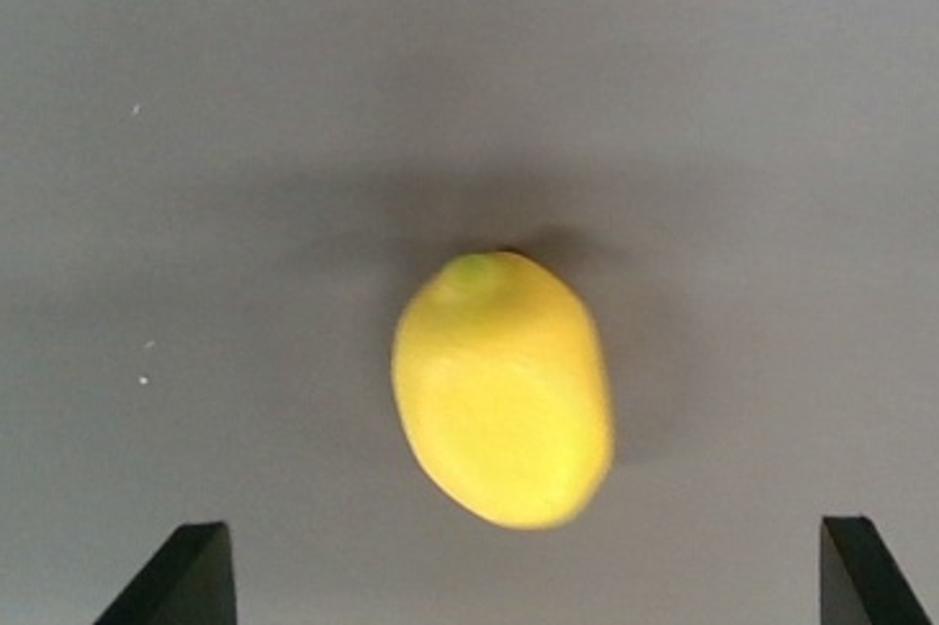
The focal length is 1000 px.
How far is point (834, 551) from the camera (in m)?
0.137
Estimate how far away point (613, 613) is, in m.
0.369
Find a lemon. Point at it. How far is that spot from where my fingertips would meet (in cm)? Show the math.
Where the fingertips would meet: at (527, 536), depth ~ 16.4 cm
Lemon: at (502, 389), depth ~ 27.6 cm
Ahead = object depth - fingertip depth = 27.6 - 16.4 = 11.2 cm
Right of the fingertips ~ -1.4 cm
Down from the fingertips ~ 0.0 cm
Straight-line distance = sqrt(ahead**2 + right**2 + down**2) = sqrt(11.2**2 + (-1.4)**2 + 0.0**2) = 11.3 cm
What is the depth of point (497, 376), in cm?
27.6
